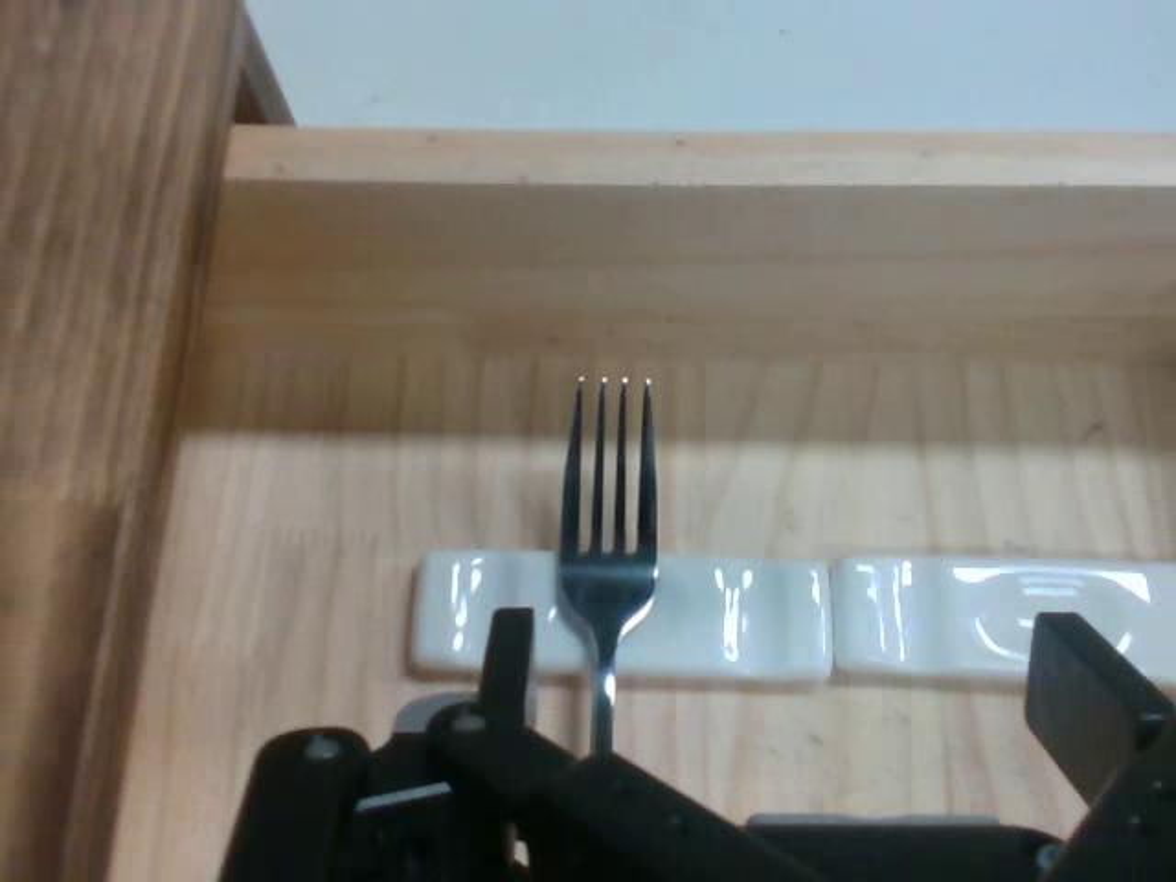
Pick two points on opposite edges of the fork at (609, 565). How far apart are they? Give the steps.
Real span ≈ 2.6 cm
Opposite edges: (559, 565), (655, 565)
Apparent span = 655 - 559 = 96 px
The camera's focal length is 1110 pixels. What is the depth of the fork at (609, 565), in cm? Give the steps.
Depth = focal length · real span / apparent span = 1110 · 2.6 / 96 = 30.1 cm
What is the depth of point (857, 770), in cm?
29.7
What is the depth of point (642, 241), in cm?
28.1
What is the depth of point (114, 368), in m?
0.222
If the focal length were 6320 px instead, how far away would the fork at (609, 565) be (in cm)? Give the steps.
Depth = focal length · real span / apparent span = 6320 · 2.6 / 96 = 171.2 cm
